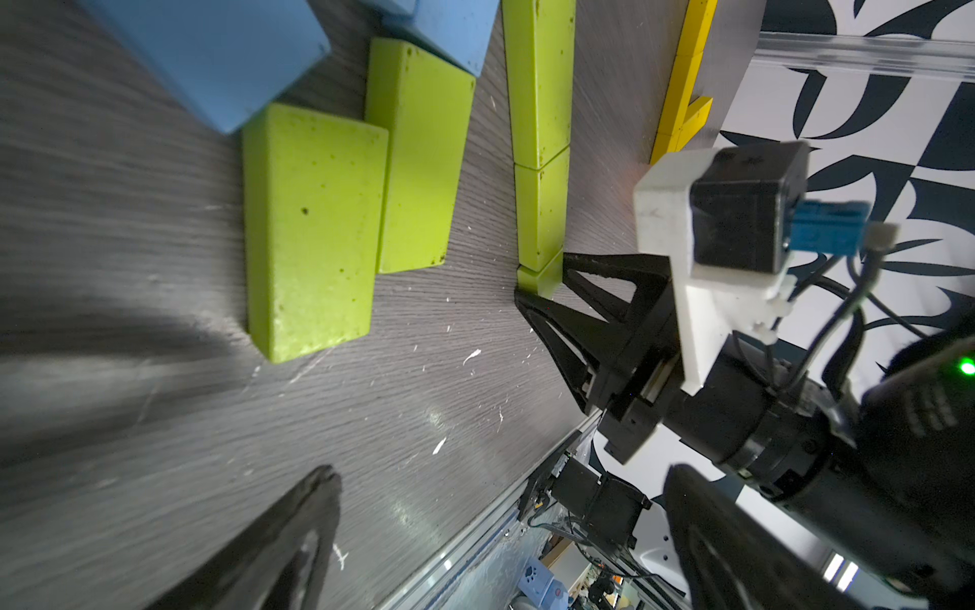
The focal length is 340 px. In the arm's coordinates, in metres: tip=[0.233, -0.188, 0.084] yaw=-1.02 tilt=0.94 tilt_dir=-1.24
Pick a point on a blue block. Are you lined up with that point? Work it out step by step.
Blue block: pixel (225, 52)
Going straight down, the gripper lands at: (347, 365)
Error right in the image ~ -0.006 m
Error up in the image ~ 0.093 m
Image right, in the arm's axes = (cos(yaw), sin(yaw)) = (cos(-1.02), sin(-1.02)) = (0.523, -0.852)
Image up, in the arm's axes = (-sin(yaw), cos(yaw)) = (0.852, 0.523)
Move = error right * image right + error up * image up = -0.006 * (0.523, -0.852) + 0.093 * (0.852, 0.523) = (0.076, 0.054) m
New position = tip + move = (0.233, -0.188) + (0.076, 0.054) = (0.309, -0.134) m
Length of the move = sqrt(0.076**2 + 0.054**2) = 0.093 m
Lined up (within 0.02 m)? 0.093 >= 0.02, so no
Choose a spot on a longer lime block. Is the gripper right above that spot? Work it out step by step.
Longer lime block: pixel (313, 155)
Going straight down, the gripper lands at: (347, 365)
Error right in the image ~ 0.004 m
Error up in the image ~ 0.074 m
Image right, in the arm's axes = (cos(yaw), sin(yaw)) = (cos(-1.02), sin(-1.02)) = (0.523, -0.852)
Image up, in the arm's axes = (-sin(yaw), cos(yaw)) = (0.852, 0.523)
Move = error right * image right + error up * image up = 0.004 * (0.523, -0.852) + 0.074 * (0.852, 0.523) = (0.065, 0.035) m
New position = tip + move = (0.233, -0.188) + (0.065, 0.035) = (0.298, -0.153) m
Length of the move = sqrt(0.065**2 + 0.035**2) = 0.074 m
Lined up (within 0.02 m)? 0.074 >= 0.02, so no
